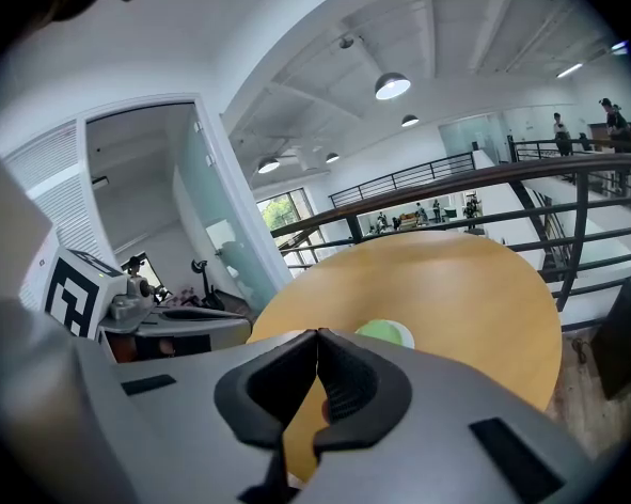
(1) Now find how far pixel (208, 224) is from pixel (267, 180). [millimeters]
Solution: about 3498mm
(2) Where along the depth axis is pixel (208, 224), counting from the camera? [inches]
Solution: about 62.8in
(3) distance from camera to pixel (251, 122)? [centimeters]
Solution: about 301.3cm
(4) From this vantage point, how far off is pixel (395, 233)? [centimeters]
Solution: about 86.1cm
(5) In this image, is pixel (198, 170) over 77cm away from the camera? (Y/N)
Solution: Y
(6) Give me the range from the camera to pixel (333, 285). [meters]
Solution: about 0.653m
